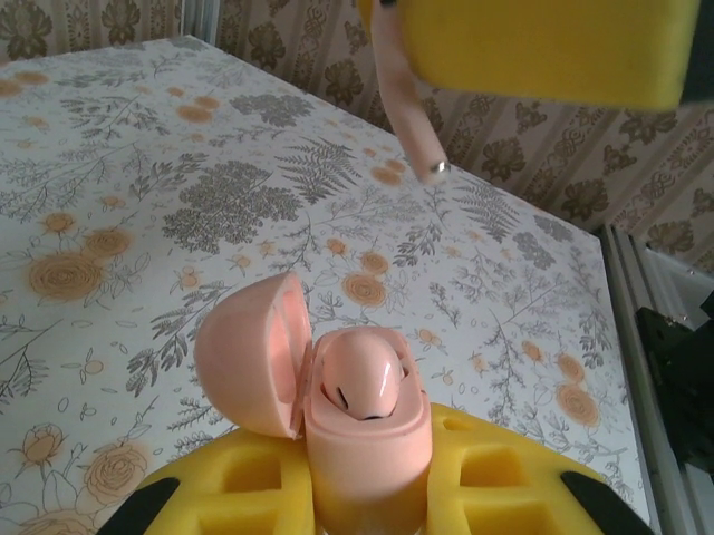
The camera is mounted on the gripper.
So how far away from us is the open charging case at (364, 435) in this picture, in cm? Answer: 6.1cm
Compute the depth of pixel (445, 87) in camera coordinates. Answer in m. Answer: 0.070m
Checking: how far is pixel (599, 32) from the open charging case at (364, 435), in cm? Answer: 6.2cm
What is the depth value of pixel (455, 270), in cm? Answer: 44.6cm
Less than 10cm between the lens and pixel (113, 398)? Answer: nope
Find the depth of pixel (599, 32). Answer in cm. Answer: 5.6cm
